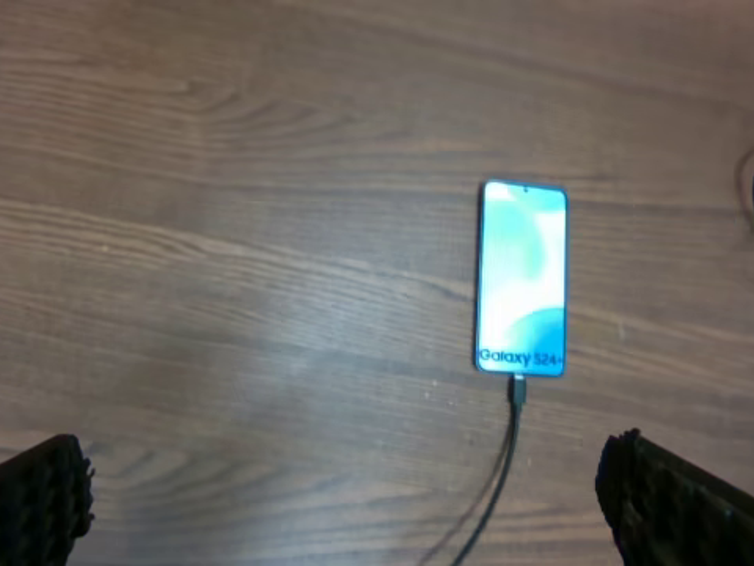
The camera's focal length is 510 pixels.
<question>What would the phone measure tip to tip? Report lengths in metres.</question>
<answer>0.155m.</answer>
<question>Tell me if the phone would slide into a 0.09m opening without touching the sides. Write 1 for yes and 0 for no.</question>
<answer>1</answer>
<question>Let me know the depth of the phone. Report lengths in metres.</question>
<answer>0.408m.</answer>
